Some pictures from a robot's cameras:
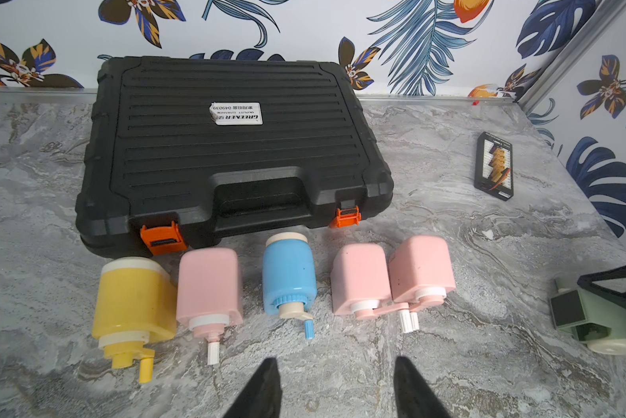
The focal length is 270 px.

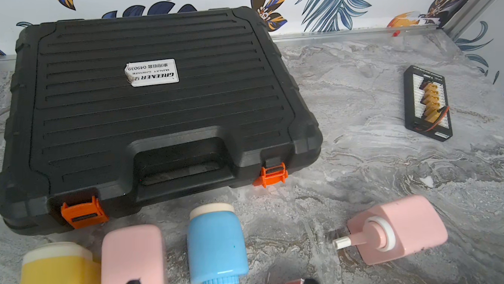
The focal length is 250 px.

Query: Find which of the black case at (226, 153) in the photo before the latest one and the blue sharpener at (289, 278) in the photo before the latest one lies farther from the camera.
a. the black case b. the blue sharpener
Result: a
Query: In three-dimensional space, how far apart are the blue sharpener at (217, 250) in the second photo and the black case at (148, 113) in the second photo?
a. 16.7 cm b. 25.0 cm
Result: a
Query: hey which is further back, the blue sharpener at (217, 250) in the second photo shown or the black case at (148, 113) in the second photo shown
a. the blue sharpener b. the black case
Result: b
